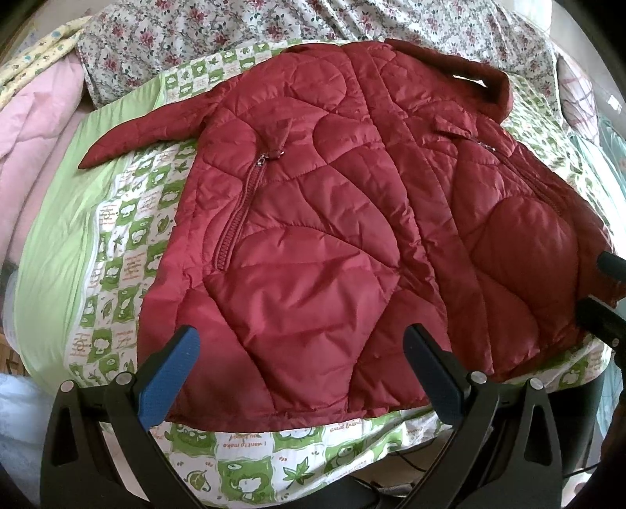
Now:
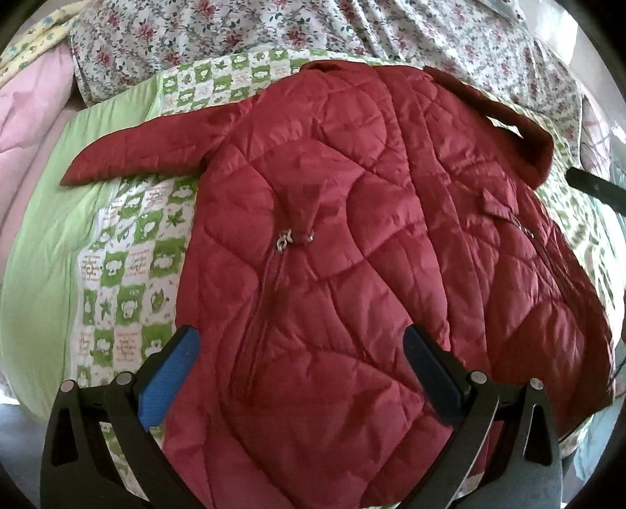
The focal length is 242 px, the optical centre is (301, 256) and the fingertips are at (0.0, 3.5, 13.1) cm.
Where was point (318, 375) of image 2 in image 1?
[290, 244]
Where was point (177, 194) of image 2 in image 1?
[182, 152]
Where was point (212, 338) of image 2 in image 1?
[202, 222]
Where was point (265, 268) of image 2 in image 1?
[248, 177]
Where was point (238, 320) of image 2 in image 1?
[224, 211]
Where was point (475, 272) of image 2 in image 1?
[432, 170]
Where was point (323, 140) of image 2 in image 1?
[294, 96]
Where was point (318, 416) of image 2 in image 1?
[289, 277]
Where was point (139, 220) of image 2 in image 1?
[150, 174]
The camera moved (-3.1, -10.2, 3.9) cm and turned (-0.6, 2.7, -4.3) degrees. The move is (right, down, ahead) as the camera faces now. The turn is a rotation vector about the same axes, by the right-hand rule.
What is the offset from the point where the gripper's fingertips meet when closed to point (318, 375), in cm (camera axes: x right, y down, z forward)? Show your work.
Match in image 1: (290, 244)
Lens distortion: too large to triangulate
Depth ≈ 16.4 cm
Right of the camera ≈ 1.3 cm
Down from the camera ≈ 8.9 cm
From the fingertips = (right, down, depth) − fingertips = (1.3, 8.9, 16.4) − (0.0, 3.5, 13.1) = (1.3, 5.4, 3.3) cm
Between the fingers? no
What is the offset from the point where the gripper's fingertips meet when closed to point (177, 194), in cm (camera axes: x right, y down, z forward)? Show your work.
Match in image 1: (182, 152)
Lens distortion: too large to triangulate
Depth ≈ 27.4 cm
Right of the camera ≈ -15.9 cm
Down from the camera ≈ -8.0 cm
From the fingertips = (right, down, depth) − fingertips = (-15.9, -8.0, 27.4) − (0.0, 3.5, 13.1) = (-15.9, -11.5, 14.3) cm
Between the fingers? no
